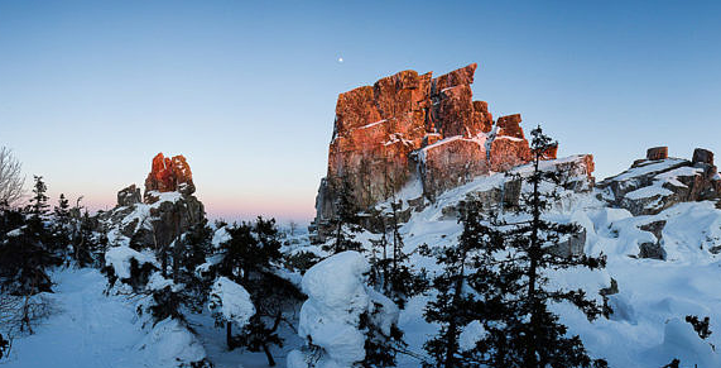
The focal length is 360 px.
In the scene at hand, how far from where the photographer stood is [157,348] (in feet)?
57.2

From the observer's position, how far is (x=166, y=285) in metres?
18.1

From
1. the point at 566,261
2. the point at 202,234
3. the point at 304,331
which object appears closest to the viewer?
the point at 566,261

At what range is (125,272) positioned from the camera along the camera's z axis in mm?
22363

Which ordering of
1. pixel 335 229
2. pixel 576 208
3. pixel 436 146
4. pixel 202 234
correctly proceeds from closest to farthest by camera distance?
1. pixel 335 229
2. pixel 202 234
3. pixel 576 208
4. pixel 436 146

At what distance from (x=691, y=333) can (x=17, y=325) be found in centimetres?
3729

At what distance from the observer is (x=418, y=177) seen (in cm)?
7824

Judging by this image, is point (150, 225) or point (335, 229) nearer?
point (335, 229)

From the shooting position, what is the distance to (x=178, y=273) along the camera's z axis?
29241 mm

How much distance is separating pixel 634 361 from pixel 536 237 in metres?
15.7

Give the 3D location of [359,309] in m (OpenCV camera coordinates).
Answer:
(0.06, 4.48, 12.57)

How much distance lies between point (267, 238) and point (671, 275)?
123 feet

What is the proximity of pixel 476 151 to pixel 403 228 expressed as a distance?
84.0 ft

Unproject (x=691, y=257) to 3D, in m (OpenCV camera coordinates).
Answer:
(40.10, 8.80, 36.87)

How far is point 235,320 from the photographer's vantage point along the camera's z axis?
16494mm

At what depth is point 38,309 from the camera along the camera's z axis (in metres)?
25.5

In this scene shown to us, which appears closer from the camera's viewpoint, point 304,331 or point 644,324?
point 304,331

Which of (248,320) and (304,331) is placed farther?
(248,320)

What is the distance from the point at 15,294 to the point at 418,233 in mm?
42053

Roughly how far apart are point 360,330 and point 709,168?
7226cm

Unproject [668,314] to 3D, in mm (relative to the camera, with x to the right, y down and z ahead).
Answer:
(23709, 9978, 23406)

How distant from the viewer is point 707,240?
1506 inches

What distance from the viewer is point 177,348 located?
17.3 m
